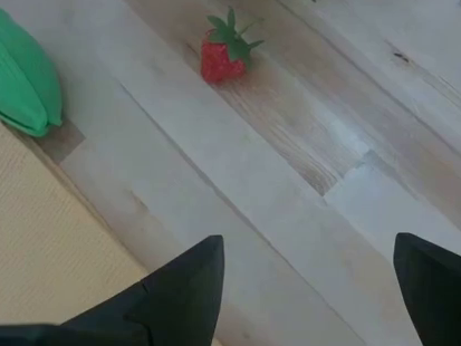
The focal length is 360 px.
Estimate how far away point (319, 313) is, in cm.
21.8
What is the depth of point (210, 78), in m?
0.242
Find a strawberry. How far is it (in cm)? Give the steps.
Location: (226, 60)
Edge pixels: (203, 41), (250, 52)
Size in the image = sqrt((250 - 203)**2 + (52 - 41)**2) = 48 px
Actual size ~ 3.0 cm
Distance from the camera = focal length * actual size / size in the image = 360 * 3.0 / 48 = 22.5 cm
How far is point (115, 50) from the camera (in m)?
0.263
